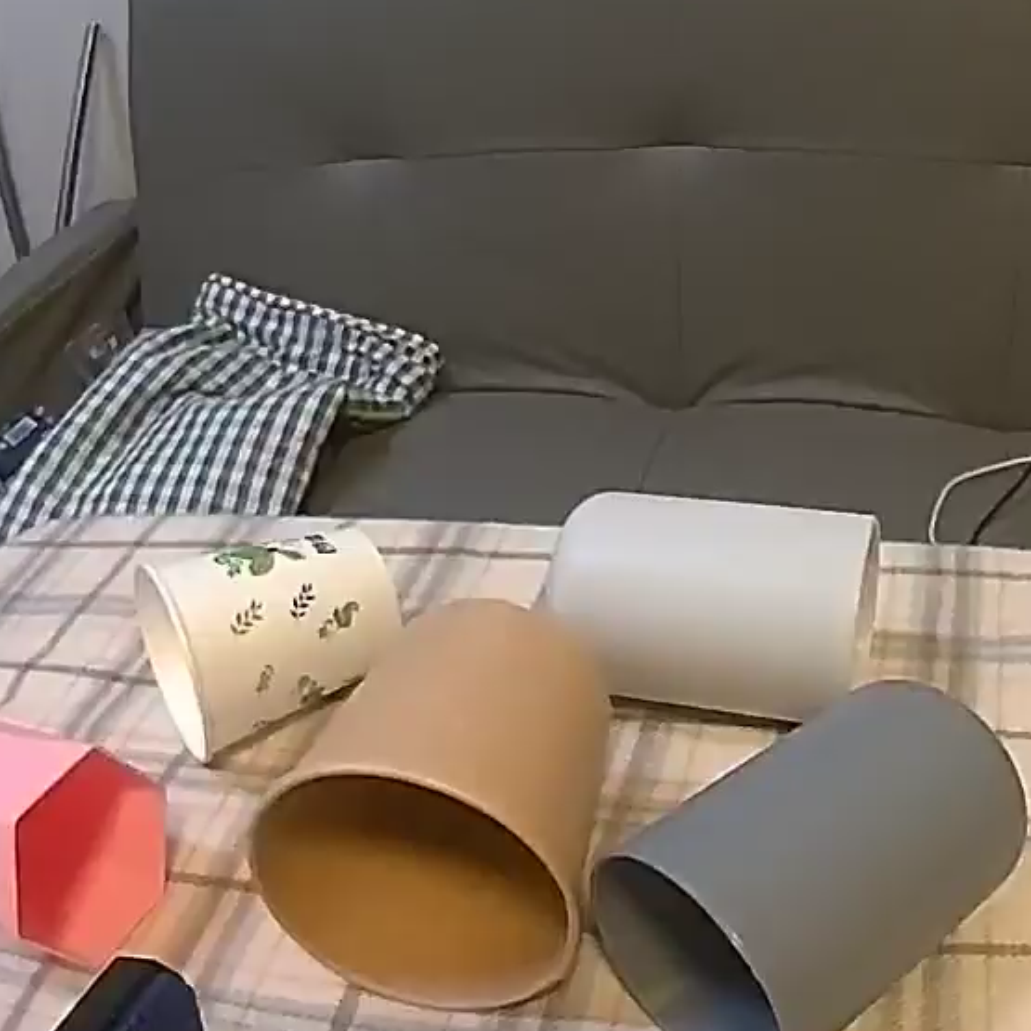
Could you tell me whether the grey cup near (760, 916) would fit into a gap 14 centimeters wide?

yes

